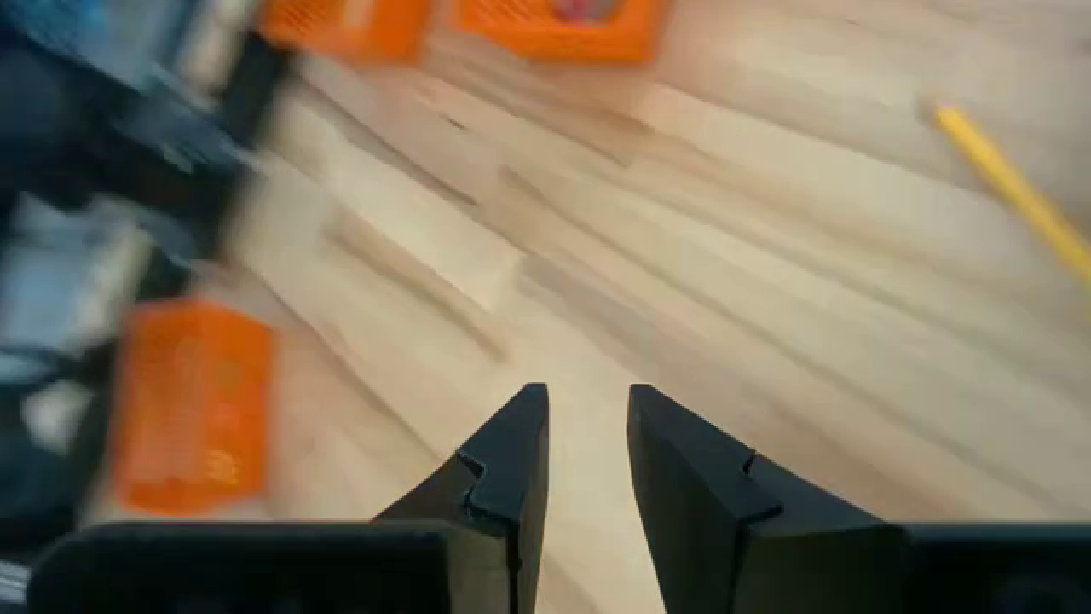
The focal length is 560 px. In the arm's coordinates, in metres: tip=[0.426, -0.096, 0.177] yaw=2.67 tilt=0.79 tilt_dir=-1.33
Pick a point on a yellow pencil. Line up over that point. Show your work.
Yellow pencil: pixel (1015, 188)
Going straight down, the gripper lands at: (774, 418)
Offset right in the image ~ 0.098 m
Offset up in the image ~ 0.088 m
Image right, in the arm's axes = (cos(yaw), sin(yaw)) = (cos(2.67), sin(2.67)) = (-0.891, 0.454)
Image up, in the arm's axes = (-sin(yaw), cos(yaw)) = (-0.454, -0.891)
Move = offset right * image right + offset up * image up = 0.098 * (-0.891, 0.454) + 0.088 * (-0.454, -0.891) = (-0.127, -0.034) m
Target = tip + move = (0.426, -0.096) + (-0.127, -0.034) = (0.299, -0.130) m
Length of the move = sqrt((-0.127)**2 + (-0.034)**2) = 0.131 m
Lined up before moving (within 0.02 m)? 0.131 >= 0.02, so no
